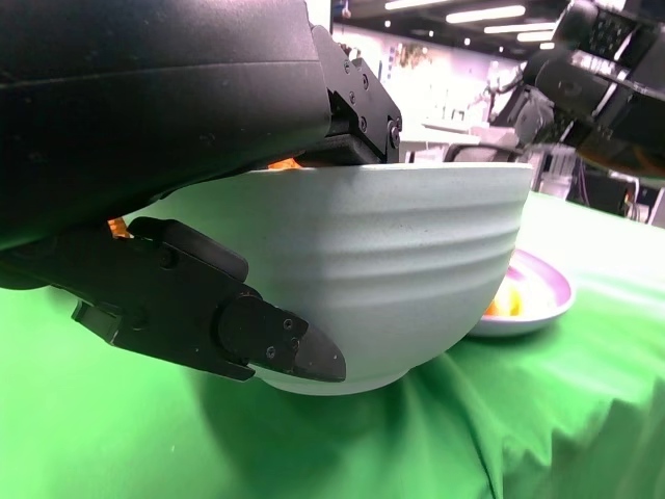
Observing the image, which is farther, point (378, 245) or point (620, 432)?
point (620, 432)

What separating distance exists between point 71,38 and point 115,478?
0.577 feet

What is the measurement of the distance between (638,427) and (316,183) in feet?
0.870

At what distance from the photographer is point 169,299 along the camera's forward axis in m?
0.098

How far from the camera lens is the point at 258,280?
0.474ft

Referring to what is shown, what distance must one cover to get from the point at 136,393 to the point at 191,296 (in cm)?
14.9

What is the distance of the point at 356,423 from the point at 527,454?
0.084m

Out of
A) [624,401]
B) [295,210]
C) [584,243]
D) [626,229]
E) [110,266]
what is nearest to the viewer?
[110,266]

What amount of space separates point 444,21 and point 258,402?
19.651 ft

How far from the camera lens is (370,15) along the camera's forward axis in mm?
5257

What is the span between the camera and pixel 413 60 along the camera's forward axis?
541.0 cm

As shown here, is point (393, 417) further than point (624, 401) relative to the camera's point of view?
No

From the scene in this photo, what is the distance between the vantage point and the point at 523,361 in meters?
0.268

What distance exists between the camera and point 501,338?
293 mm

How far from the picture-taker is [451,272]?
153mm

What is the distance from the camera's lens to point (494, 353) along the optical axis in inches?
10.76

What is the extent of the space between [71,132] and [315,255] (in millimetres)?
84

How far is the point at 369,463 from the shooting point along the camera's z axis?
0.186 meters

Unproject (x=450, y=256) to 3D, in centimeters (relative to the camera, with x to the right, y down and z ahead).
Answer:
(4.1, 0.2, 14.9)

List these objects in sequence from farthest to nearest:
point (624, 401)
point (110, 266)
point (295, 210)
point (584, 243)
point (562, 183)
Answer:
point (562, 183) → point (584, 243) → point (624, 401) → point (295, 210) → point (110, 266)

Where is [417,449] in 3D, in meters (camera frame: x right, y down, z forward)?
(0.037, 0.095, 0.193)

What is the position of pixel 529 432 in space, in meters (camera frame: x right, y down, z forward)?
(0.098, 0.094, 0.208)

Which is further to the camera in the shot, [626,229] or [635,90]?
[626,229]
